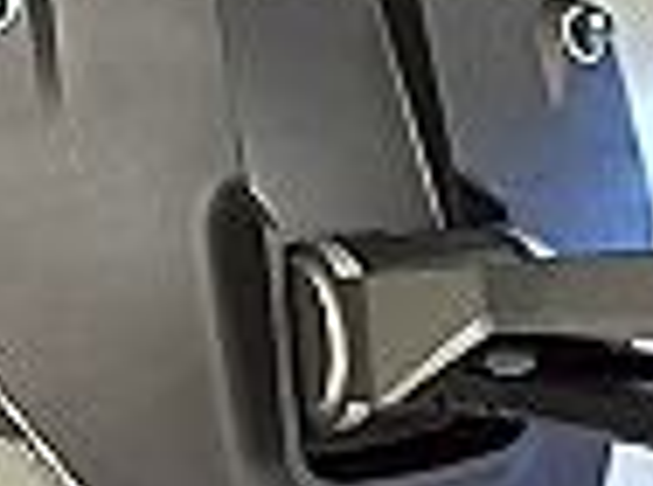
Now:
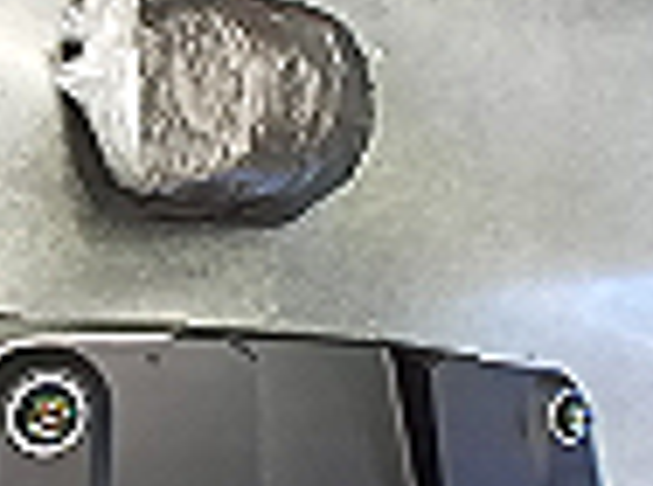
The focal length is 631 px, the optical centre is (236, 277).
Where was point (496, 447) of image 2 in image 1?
[500, 65]
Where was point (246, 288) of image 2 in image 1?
hidden
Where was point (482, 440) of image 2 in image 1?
[483, 57]
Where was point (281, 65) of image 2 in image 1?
out of view
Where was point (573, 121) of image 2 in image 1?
out of view
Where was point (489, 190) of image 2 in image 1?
out of view
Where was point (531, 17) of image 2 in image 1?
out of view
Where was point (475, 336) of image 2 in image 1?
hidden
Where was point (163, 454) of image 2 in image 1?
[113, 48]
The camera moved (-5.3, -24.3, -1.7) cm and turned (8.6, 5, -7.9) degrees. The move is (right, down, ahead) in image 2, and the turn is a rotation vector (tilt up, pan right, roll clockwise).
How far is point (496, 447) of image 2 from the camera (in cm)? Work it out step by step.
Same point in image 1: (500, 65)
Lens distortion: small
Corrected for the turn = (500, 65) rotated by (-8.6, -5, 7.9) degrees = (448, 203)
Disparity in y = 203 - 447 = -244 px
Pixels from centre = 203 - 277 = -74 px
Depth = (focal length * move down - pixels from centre * move ahead) / disparity = (631 * (-24.3) - (-74) * (-1.7)) / (-244) = (-15333.3 - 125.8) / (-244) = -15459.1 / (-244) = 63.4 cm
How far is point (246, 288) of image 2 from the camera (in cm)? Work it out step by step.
Same point in image 1: hidden, so can't triangulate
Depth ~ 84.9 cm
